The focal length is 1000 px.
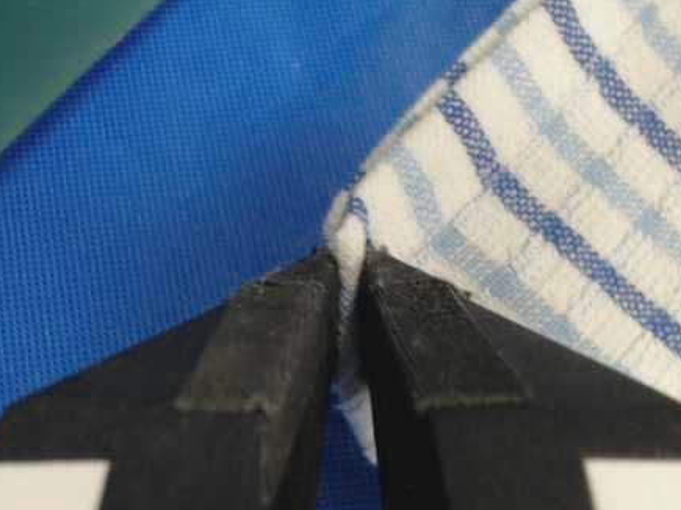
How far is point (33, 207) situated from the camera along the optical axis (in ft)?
0.660

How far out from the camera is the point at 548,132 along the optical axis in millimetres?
196

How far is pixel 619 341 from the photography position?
190 millimetres

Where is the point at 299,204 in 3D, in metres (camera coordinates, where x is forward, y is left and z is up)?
(0.201, 0.008, 0.010)

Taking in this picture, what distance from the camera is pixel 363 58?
215 mm

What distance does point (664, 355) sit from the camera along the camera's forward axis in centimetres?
19.1

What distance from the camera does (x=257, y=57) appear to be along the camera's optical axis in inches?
8.45

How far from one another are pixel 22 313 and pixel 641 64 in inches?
5.21

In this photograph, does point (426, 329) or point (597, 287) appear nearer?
point (426, 329)

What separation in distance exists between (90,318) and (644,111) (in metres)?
0.117

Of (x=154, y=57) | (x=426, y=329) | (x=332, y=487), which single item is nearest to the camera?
(x=426, y=329)

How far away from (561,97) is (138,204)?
87 mm

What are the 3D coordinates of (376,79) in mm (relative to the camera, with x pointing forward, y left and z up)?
(212, -8, 38)

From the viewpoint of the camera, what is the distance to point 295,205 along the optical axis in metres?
0.201

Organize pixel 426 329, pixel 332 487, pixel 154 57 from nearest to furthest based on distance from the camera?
pixel 426 329, pixel 332 487, pixel 154 57

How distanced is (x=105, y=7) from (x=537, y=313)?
0.340 feet

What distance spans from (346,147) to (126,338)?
5.9 cm

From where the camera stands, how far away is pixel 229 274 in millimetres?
196

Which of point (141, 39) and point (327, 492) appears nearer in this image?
point (327, 492)

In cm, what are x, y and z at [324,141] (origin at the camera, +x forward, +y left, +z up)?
(20.7, 0.3, 2.4)

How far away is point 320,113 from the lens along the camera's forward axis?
0.688 ft

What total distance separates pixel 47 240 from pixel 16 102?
28 mm

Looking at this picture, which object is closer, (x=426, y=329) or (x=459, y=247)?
(x=426, y=329)
